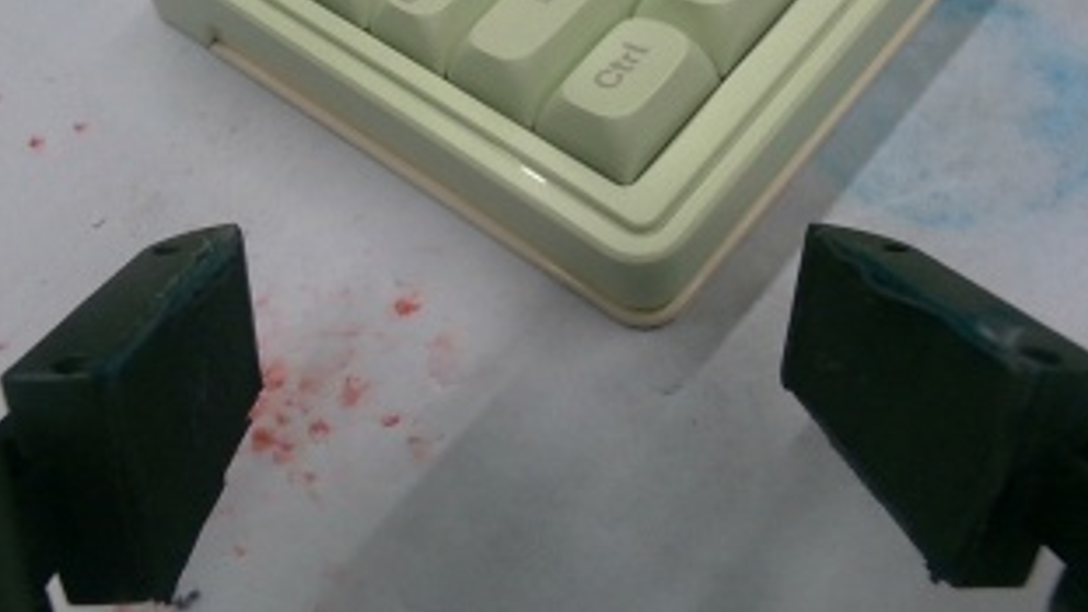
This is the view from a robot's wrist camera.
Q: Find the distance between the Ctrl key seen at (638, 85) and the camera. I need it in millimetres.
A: 107
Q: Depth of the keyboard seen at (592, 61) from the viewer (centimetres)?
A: 11.1
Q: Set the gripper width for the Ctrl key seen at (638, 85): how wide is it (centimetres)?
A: 2.2
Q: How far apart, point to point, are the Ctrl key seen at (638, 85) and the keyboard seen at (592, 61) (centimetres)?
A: 0.9
